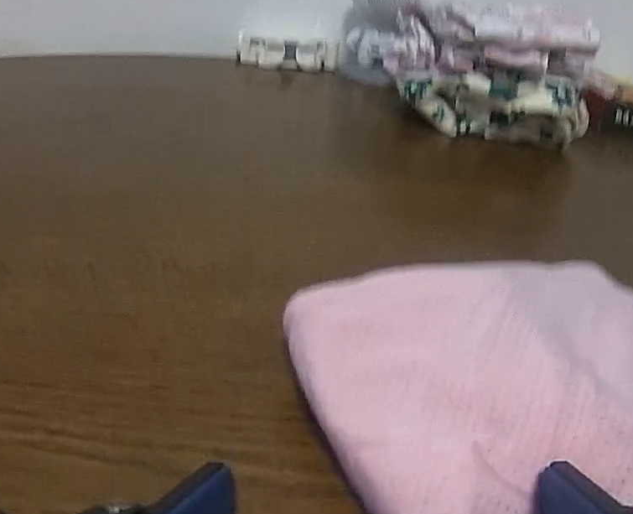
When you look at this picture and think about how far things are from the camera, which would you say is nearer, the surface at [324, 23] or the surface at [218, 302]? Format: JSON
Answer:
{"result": "surface at [218, 302]"}
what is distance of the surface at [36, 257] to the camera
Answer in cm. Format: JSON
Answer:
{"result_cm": 26.6}
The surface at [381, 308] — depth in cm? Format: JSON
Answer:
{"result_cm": 19.0}
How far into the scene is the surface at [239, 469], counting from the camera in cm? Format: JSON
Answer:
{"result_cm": 17.3}
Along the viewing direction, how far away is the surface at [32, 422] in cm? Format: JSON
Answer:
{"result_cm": 18.0}
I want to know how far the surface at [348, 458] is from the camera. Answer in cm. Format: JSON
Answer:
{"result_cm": 16.0}
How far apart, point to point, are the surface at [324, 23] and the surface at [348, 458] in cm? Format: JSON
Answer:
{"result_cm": 58.4}
